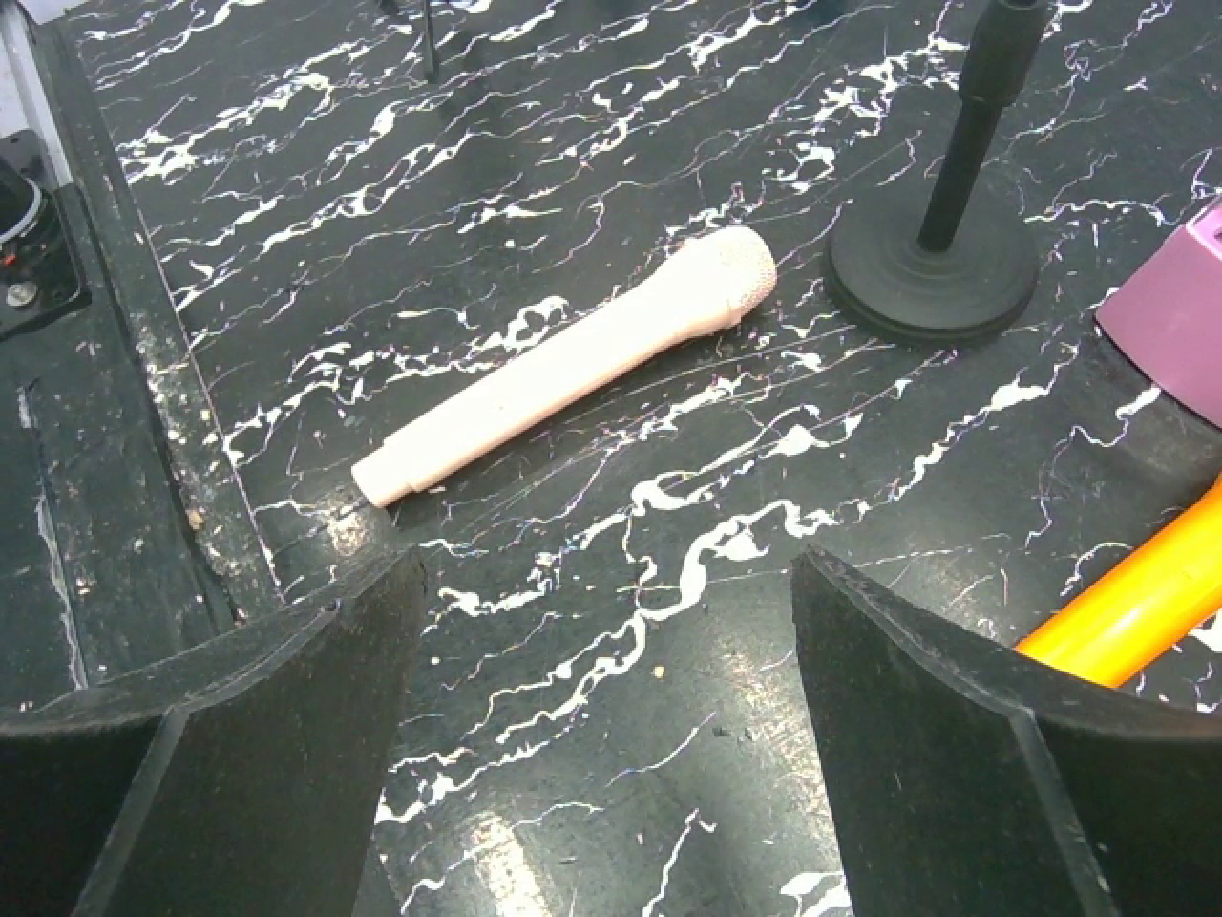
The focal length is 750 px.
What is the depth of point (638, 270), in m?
0.429
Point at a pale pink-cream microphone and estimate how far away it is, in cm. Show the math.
Position in the image: (718, 276)
Opposite edges: (372, 503), (766, 247)
Apparent span = sqrt((766 - 372)^2 + (503 - 247)^2) = 470 px
Physical span ≈ 23.1 cm
Depth = focal length * physical span / apparent span = 750 * 23.1 / 470 = 36.9 cm
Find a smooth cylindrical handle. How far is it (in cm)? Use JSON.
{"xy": [1165, 591], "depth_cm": 28.3}
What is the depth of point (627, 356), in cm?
36.9
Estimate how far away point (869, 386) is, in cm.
37.7
